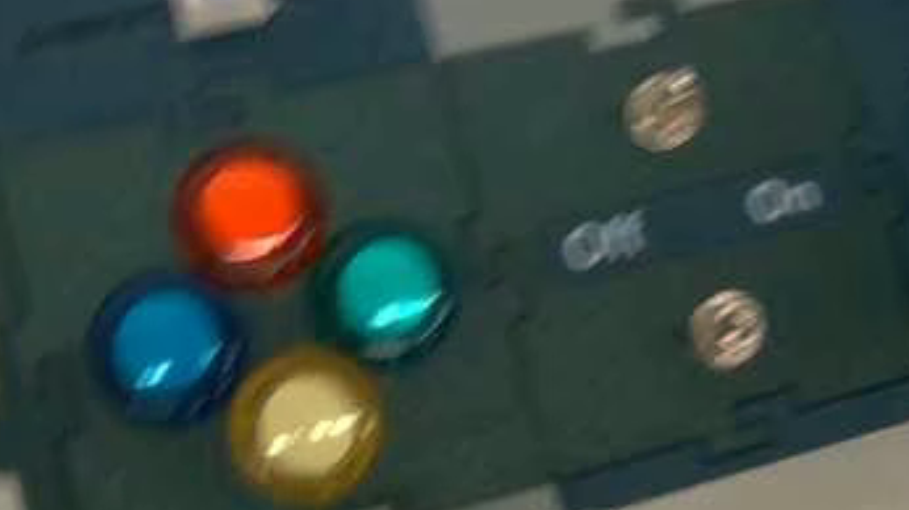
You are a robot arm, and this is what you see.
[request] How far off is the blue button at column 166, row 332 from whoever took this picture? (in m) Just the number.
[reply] 0.232
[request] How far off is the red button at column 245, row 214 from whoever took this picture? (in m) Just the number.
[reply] 0.237
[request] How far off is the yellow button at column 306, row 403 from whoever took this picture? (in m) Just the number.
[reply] 0.238
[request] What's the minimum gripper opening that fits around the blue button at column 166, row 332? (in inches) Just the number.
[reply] 1.1
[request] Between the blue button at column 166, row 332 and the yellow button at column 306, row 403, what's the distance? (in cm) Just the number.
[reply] 3.2
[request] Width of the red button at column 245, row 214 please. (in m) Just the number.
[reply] 0.030
